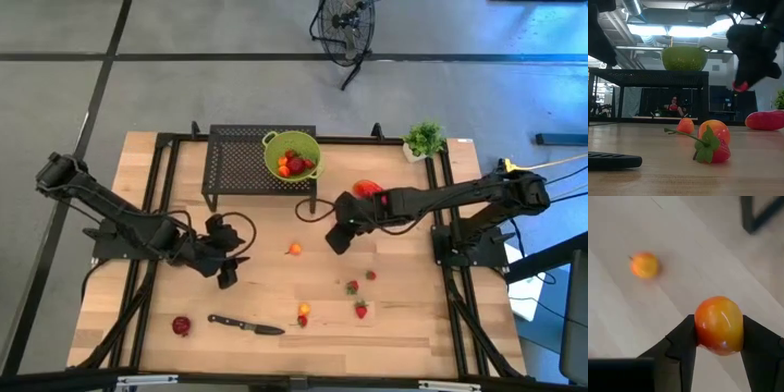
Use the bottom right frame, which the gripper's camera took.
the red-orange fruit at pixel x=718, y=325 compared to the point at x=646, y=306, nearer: red-orange fruit at pixel x=718, y=325
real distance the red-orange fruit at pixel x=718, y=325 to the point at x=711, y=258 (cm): 13.8
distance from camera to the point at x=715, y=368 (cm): 19.7
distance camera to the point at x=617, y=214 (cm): 25.9
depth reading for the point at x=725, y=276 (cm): 20.3
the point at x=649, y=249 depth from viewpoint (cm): 23.8
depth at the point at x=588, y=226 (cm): 27.3
